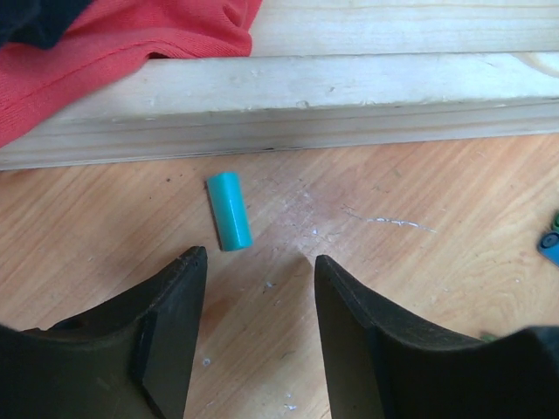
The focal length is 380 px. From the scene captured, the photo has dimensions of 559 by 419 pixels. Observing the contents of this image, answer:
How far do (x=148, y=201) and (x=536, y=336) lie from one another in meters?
0.14

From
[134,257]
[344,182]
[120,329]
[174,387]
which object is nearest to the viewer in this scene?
[120,329]

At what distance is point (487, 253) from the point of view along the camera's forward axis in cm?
17.8

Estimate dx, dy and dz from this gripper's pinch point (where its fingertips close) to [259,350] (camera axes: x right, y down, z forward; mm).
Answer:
(0, 37, 4)

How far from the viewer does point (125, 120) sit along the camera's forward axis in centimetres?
10.1

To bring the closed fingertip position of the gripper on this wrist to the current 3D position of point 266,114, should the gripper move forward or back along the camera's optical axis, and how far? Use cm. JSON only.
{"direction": "back", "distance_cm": 3.8}

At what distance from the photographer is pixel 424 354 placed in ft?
0.16

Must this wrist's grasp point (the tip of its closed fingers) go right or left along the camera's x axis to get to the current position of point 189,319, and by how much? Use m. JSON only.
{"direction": "left", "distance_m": 0.020}

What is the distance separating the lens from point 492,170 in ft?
0.60

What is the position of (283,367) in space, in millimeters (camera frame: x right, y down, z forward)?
(1, 65, 154)

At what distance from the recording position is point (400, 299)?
16.7 centimetres

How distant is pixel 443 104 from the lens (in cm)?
12.2

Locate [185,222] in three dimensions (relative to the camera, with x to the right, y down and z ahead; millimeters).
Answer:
(-38, 5, 150)

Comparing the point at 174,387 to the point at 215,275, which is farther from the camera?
the point at 215,275

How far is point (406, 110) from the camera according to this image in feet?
0.40

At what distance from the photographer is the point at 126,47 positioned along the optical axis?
0.313ft

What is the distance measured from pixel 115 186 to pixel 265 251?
2.59 inches

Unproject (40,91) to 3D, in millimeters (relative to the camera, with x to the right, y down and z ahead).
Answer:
(-58, -28, 87)

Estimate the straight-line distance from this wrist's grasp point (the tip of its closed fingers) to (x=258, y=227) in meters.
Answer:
0.01

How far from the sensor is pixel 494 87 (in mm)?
123

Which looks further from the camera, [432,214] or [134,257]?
[432,214]

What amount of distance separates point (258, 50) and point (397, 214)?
0.09 metres

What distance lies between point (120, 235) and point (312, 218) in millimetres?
78

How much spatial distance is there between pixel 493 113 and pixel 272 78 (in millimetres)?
86

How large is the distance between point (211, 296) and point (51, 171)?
0.08 meters

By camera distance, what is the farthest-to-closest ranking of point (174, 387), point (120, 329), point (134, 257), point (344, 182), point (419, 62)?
1. point (344, 182)
2. point (134, 257)
3. point (419, 62)
4. point (174, 387)
5. point (120, 329)

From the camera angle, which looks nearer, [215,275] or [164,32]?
[164,32]
